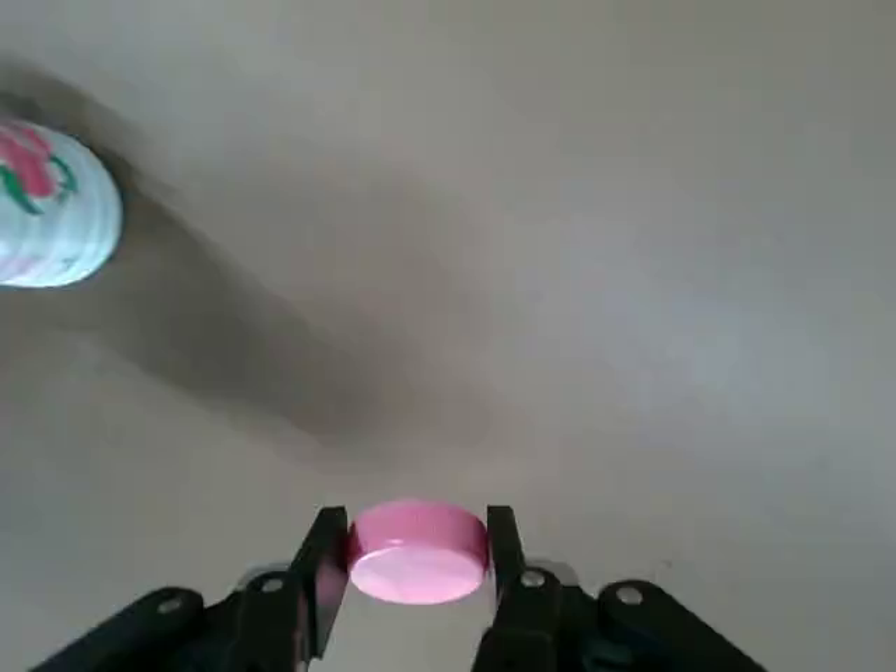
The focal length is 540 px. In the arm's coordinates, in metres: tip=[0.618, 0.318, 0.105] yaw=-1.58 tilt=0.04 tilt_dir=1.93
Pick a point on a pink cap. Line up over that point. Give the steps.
Pink cap: at (419, 550)
Where the gripper would land: (420, 528)
Error right in the image ≈ 0.002 m
Error up in the image ≈ 0.003 m
Image right, in the arm's axes = (cos(yaw), sin(yaw)) = (cos(-1.58), sin(-1.58)) = (-0.009, -1.000)
Image up, in the arm's axes = (-sin(yaw), cos(yaw)) = (1.000, -0.009)
Move = error right · image right + error up · image up = 0.002 · (-0.009, -1.000) + 0.003 · (1.000, -0.009) = (0.003, -0.002) m
Goal = tip + move = (0.618, 0.318) + (0.003, -0.002) = (0.621, 0.316) m
Length of the move = √(0.003² + (-0.002)²) = 0.004 m
Lined up before moving (within 0.02 m)? 0.004 < 0.02, so yes
